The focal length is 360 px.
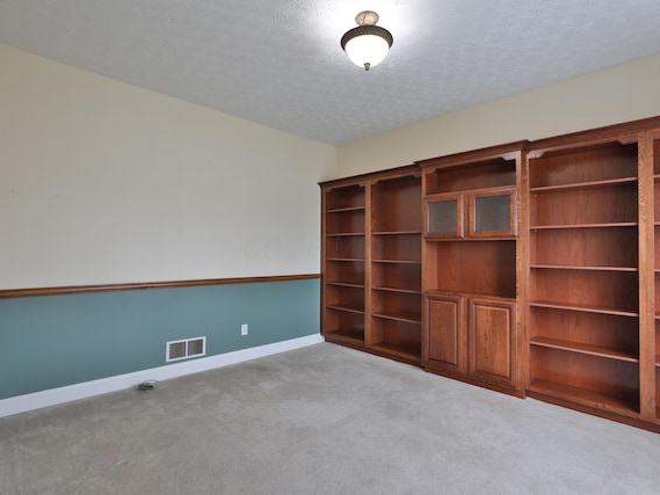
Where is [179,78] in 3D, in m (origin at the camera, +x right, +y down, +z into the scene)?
(-1.27, -1.42, 2.99)

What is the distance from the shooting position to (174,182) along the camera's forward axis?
3.40 m

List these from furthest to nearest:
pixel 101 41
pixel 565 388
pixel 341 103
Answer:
1. pixel 341 103
2. pixel 565 388
3. pixel 101 41

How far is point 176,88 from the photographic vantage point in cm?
318

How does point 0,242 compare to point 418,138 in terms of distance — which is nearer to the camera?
point 0,242

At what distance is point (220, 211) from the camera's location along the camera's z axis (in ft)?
12.4

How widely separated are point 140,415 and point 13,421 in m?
0.84

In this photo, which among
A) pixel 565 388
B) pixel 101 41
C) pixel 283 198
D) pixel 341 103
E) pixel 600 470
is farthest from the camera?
pixel 283 198

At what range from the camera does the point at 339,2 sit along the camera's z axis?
2.10 m

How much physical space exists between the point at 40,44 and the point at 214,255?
2.13 metres

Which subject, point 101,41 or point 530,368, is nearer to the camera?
point 101,41

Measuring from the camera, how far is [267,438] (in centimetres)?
232

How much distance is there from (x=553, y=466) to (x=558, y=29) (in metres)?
2.67

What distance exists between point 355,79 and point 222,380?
2917 mm

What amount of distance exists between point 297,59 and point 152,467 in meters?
2.86

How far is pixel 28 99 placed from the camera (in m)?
2.61

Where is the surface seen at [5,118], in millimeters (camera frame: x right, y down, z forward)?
(-2348, -930, 2523)

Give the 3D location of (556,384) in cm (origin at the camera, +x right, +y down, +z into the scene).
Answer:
(188, 114, 309)

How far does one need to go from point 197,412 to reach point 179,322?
3.41ft

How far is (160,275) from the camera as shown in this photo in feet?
10.9

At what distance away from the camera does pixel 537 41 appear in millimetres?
2523

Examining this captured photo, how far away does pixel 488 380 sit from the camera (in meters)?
3.20
